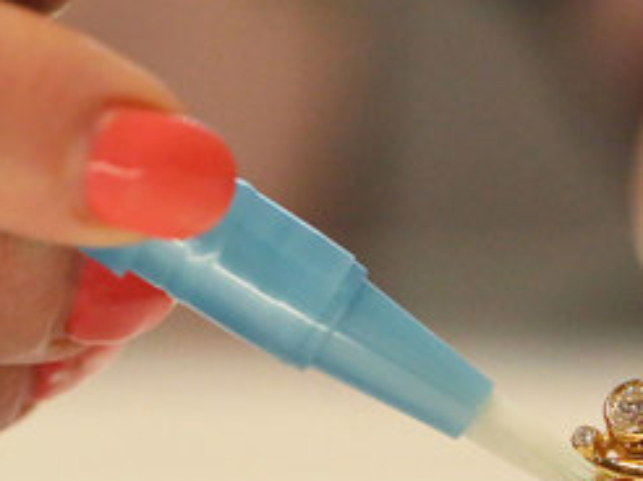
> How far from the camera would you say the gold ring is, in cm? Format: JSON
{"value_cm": 20.5}
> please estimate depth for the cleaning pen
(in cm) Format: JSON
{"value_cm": 18.6}
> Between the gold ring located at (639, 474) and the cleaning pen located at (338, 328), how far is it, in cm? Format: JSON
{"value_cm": 3.4}
